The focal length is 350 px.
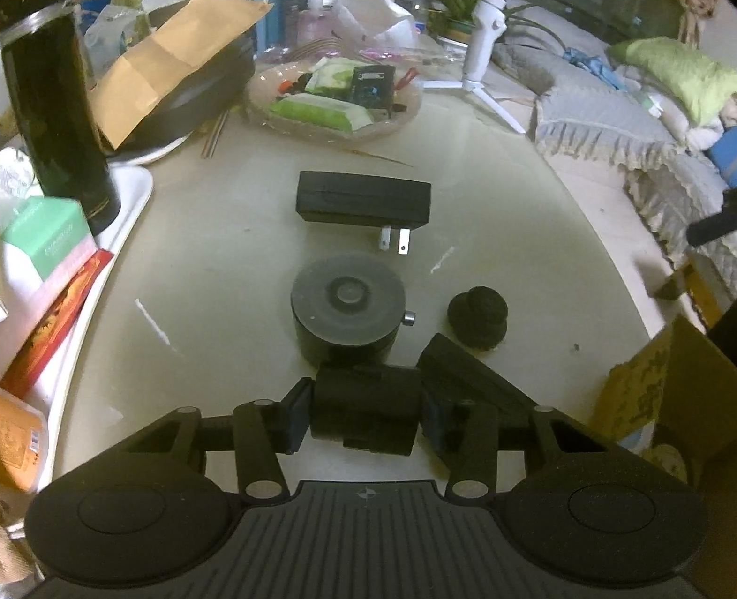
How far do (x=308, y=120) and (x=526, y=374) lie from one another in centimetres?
31.0

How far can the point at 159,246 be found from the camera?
23.4 centimetres

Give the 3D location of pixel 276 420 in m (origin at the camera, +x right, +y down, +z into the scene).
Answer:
(-0.028, 0.037, 0.099)

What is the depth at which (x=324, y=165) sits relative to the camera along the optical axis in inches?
12.43

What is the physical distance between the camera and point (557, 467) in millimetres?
60

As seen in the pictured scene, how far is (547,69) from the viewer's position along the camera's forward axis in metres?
1.108

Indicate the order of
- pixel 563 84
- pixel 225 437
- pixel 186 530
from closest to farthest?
pixel 186 530
pixel 225 437
pixel 563 84

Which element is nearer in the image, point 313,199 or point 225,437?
point 225,437

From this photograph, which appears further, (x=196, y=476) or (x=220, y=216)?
(x=220, y=216)

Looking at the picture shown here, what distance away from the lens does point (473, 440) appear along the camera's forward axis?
8.2cm

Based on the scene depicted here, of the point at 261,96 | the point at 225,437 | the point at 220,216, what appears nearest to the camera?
the point at 225,437

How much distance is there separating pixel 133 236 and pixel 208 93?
17.4cm

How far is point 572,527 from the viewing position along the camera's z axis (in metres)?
0.044

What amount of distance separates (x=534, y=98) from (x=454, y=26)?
515mm

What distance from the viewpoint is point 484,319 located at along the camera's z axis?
20.2cm

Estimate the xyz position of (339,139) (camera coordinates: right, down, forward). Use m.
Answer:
(-0.029, -0.165, 0.333)

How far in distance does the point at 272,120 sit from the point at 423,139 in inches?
6.79

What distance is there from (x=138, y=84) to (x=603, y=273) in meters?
0.472

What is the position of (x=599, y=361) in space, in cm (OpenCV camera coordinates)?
(17.4, 4.6, 21.8)

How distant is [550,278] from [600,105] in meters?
1.391

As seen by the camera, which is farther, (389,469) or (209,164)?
(209,164)

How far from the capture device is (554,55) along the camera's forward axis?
1220 millimetres

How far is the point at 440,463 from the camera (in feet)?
0.550
